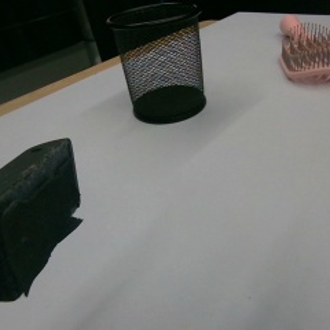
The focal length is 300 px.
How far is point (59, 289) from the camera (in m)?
0.171
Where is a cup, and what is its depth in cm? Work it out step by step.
Location: (161, 62)
Opposite edges: (124, 74), (199, 52)
Apparent size = sqrt((199 - 124)^2 + (74 - 52)^2) = 78 px
Real size ≈ 7.8 cm
Distance from the camera = focal length * real size / apparent size = 300 * 7.8 / 78 = 30.0 cm
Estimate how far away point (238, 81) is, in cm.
38.0
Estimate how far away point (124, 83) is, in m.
0.424
